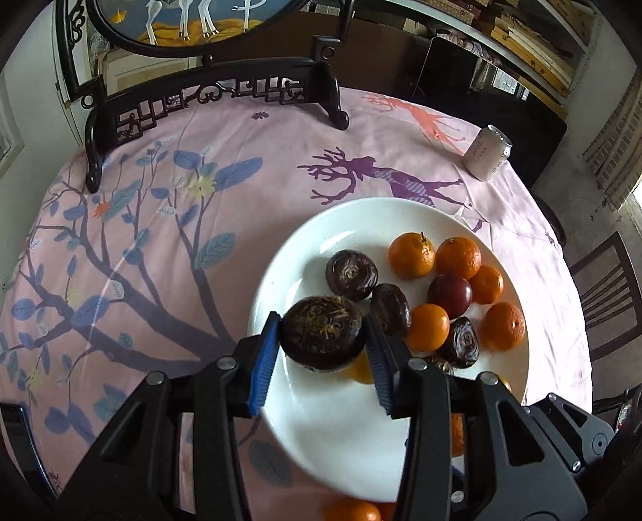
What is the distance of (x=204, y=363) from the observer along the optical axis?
15.2 cm

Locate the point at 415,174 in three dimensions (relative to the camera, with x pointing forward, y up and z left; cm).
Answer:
(30.4, 10.8, -12.7)

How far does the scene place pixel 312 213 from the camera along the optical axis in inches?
9.15

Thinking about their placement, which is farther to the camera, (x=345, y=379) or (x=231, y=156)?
(x=231, y=156)

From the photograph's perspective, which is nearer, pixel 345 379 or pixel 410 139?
pixel 345 379

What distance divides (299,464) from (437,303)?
0.503 ft

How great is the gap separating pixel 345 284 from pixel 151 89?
0.339 m

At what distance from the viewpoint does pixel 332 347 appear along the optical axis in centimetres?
10.3

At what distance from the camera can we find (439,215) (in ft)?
0.739

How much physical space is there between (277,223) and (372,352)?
0.154 meters

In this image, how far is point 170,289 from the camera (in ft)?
0.573

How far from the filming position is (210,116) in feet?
1.000

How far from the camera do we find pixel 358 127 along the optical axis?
1.143 ft

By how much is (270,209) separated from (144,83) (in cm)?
25.9

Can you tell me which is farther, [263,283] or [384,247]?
[384,247]

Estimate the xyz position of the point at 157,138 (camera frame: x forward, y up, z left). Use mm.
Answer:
(264, 164, 232)

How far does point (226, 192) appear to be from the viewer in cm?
23.1
